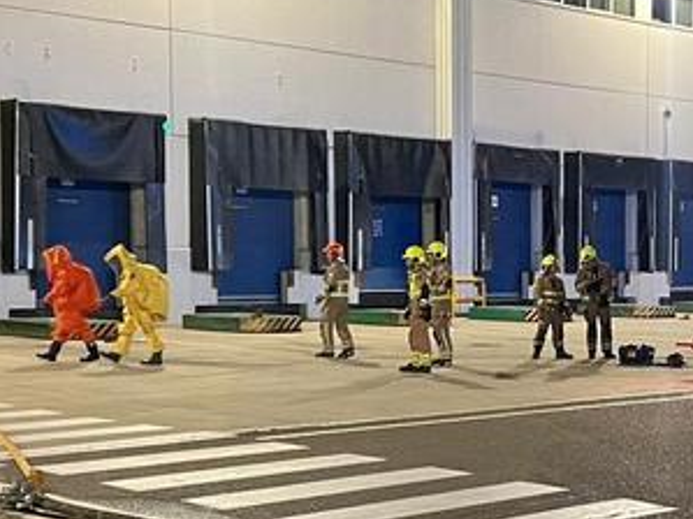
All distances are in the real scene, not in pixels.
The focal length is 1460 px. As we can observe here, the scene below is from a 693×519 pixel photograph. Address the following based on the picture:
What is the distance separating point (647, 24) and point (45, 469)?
32000 mm

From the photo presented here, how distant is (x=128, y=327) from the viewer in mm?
21020

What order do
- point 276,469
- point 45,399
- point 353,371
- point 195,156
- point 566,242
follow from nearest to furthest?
point 276,469 → point 45,399 → point 353,371 → point 195,156 → point 566,242

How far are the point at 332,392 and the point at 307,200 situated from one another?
57.0 feet

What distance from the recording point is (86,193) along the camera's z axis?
103ft

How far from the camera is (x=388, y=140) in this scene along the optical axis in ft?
115

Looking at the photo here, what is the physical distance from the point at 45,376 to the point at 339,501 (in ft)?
33.8

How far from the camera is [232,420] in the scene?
1435cm

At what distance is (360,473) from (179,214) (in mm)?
21582

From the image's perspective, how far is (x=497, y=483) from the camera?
10468mm

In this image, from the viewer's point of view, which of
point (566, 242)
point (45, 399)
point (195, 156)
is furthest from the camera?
point (566, 242)

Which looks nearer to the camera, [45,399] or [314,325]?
[45,399]

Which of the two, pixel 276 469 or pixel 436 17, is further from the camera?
pixel 436 17

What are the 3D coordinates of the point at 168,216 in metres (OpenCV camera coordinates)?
(-3.74, -0.89, 31.96)

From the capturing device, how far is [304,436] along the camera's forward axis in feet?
43.2

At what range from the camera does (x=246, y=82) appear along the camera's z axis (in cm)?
3271

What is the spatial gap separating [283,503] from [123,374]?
10.3m

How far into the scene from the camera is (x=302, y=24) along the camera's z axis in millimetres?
33599

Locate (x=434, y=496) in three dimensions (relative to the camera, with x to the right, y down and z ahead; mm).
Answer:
(598, 1619, 9892)

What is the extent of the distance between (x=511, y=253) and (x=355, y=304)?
18.7ft

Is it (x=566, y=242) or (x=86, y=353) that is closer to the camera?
(x=86, y=353)

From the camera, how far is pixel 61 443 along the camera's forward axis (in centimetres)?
1277

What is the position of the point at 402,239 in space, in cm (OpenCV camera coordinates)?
(140, -48, 3641)
